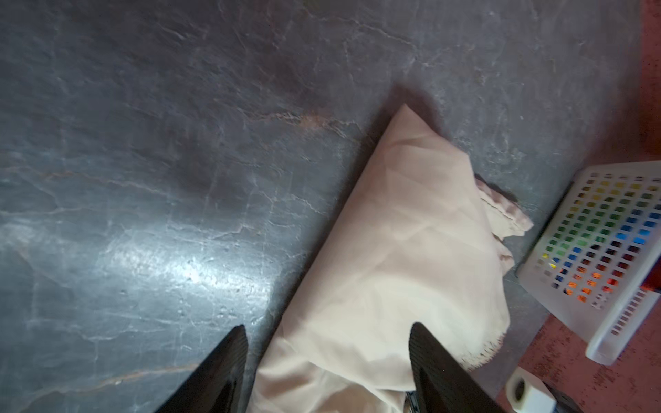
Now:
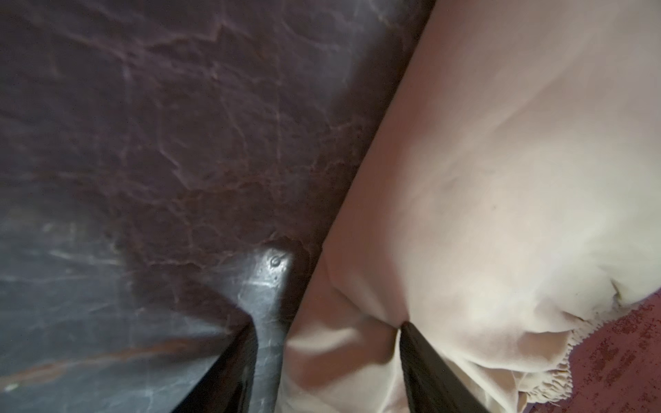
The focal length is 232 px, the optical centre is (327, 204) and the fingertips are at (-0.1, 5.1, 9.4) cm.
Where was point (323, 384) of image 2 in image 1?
[276, 395]
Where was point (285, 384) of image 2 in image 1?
[255, 394]
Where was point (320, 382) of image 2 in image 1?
[274, 394]
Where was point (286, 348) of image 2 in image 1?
[257, 372]
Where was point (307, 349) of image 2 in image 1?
[269, 372]
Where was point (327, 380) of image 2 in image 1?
[278, 393]
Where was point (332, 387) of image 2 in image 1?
[281, 397]
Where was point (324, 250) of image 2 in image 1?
[283, 316]
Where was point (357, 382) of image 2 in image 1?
[294, 392]
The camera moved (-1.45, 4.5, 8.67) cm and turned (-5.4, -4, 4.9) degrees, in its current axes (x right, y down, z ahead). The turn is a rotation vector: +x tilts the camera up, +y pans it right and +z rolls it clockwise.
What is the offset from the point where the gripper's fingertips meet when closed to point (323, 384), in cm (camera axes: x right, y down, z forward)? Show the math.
Match in image 1: (276, 395)
Lens distortion: small, but non-square pixels can throw off triangulation
Depth by eye ≈ 9.3 cm
Right of the camera ≈ -0.2 cm
Down from the camera ≈ 6.8 cm
From the fingertips = (right, down, depth) - fingertips = (-0.2, 6.8, 9.3) - (-0.1, 5.1, 9.4) = (-0.1, 1.7, -0.1) cm
Between the fingers? maybe
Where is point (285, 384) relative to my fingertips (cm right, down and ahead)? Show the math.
Match in image 1: (255, 394)
Lens distortion: small, but non-square pixels can throw off triangulation
Depth by eye ≈ 9.8 cm
Right of the camera ≈ -1.8 cm
Down from the camera ≈ 7.1 cm
From the fingertips = (right, down, depth) - fingertips = (-1.8, 7.1, 9.8) - (-0.1, 5.1, 9.4) = (-1.7, 2.0, 0.4) cm
Between the fingers? no
